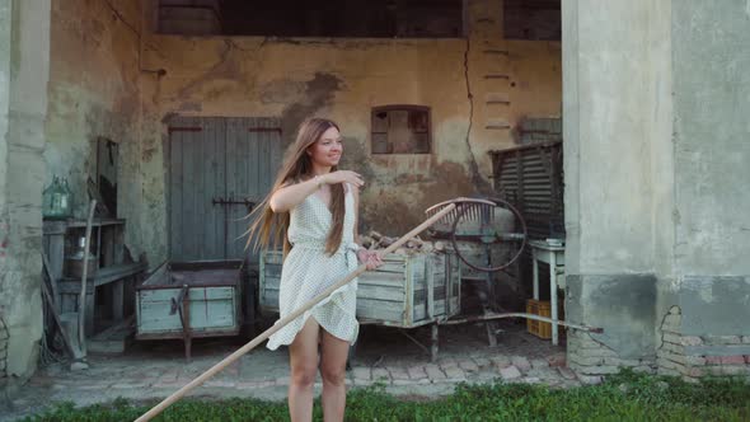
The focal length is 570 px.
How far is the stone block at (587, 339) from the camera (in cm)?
471.1
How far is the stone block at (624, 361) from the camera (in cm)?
468.0
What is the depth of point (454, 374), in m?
4.957
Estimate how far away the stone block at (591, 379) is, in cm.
464.6
